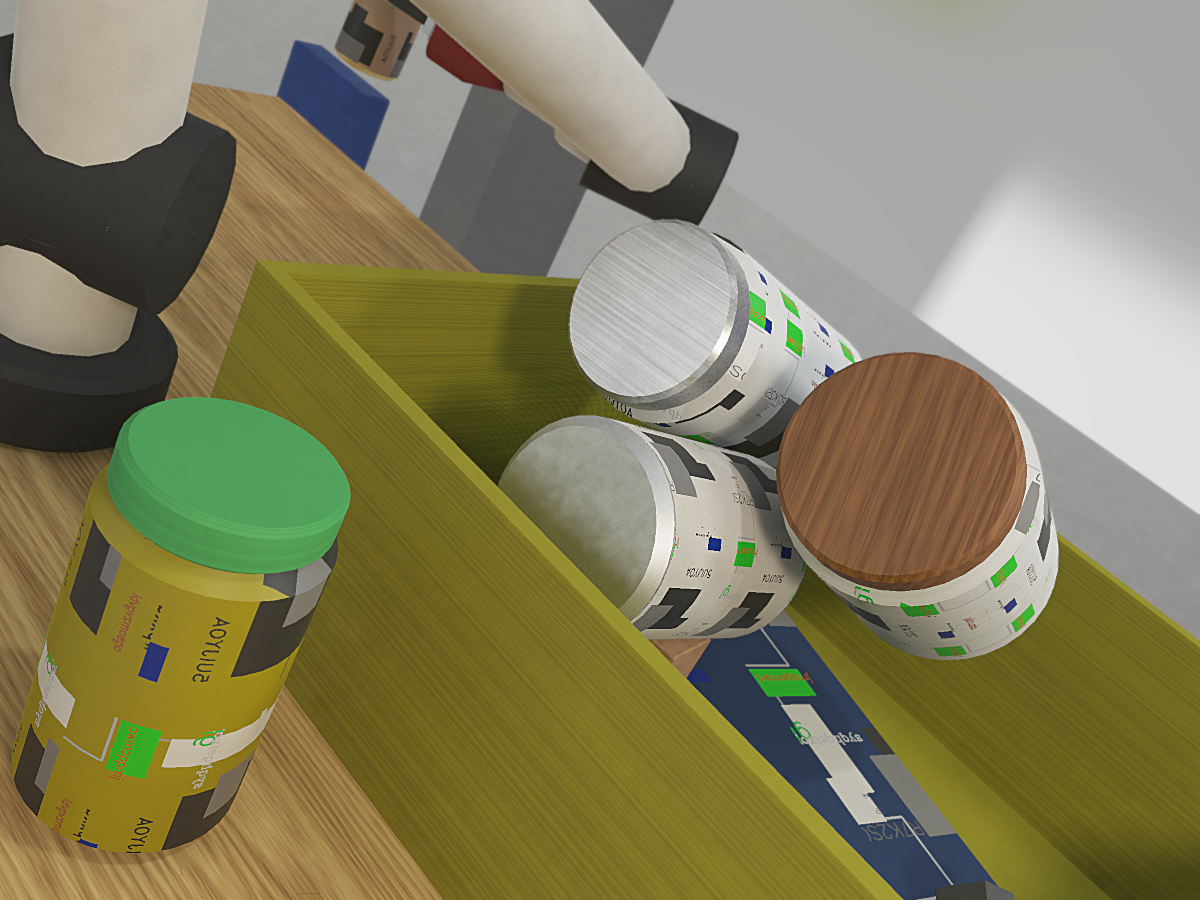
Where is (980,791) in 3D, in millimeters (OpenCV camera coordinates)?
(178, 160, 560)

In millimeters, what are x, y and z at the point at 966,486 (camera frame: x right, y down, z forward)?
(116, 12, 379)

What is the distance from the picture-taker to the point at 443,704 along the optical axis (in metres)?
0.371

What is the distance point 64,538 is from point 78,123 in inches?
5.84

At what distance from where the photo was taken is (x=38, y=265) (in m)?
0.451

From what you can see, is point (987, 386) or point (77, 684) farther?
point (987, 386)

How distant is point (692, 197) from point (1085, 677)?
0.407 metres

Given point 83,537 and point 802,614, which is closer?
point 83,537

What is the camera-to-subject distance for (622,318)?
43.5 centimetres

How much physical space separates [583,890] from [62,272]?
11.77 inches

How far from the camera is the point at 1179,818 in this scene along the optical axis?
1.681 ft

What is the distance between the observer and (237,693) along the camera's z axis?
1.041 feet

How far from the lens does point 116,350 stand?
0.491 meters

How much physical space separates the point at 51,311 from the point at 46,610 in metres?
0.123

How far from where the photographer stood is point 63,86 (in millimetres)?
408

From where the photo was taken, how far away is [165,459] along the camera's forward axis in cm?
29.8
